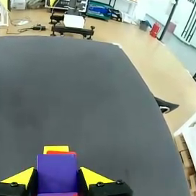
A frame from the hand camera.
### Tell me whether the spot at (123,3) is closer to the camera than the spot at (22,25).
No

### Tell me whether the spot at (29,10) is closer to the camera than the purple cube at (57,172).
No

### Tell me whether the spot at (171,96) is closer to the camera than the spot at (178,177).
No

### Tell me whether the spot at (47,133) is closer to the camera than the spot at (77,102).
Yes

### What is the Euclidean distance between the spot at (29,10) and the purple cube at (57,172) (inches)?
154

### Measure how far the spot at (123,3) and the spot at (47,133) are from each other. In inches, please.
175

